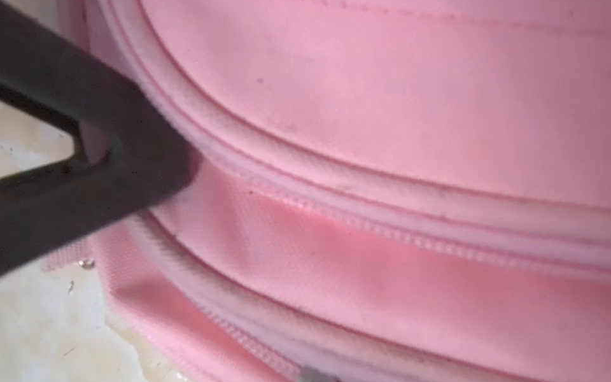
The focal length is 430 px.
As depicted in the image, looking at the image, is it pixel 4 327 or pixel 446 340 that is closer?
pixel 446 340

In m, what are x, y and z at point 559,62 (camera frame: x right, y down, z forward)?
(0.039, -0.018, 0.070)

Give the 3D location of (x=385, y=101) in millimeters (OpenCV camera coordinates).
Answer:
(13, -13, 74)

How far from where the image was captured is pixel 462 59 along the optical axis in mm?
72

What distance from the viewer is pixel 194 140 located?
8.3 centimetres

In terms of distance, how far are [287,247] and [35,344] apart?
145 mm

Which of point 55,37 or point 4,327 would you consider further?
point 4,327

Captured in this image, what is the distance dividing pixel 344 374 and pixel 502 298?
0.031m

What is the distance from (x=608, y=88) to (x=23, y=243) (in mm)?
97

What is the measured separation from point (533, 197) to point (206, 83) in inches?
2.28

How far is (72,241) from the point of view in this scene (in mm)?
79

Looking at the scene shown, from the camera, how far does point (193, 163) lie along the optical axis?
0.091 m

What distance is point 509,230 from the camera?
6.8cm

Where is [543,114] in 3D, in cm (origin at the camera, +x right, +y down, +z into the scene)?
(3.7, -1.1, 6.9)

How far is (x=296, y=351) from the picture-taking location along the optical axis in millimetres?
80

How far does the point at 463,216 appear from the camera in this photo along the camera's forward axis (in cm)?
6.9

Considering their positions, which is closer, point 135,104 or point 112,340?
point 135,104

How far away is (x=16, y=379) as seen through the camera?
0.167 metres

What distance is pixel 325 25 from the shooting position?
0.250 ft

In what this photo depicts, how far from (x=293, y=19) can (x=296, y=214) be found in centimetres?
3.1

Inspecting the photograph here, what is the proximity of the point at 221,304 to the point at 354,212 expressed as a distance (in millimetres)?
32
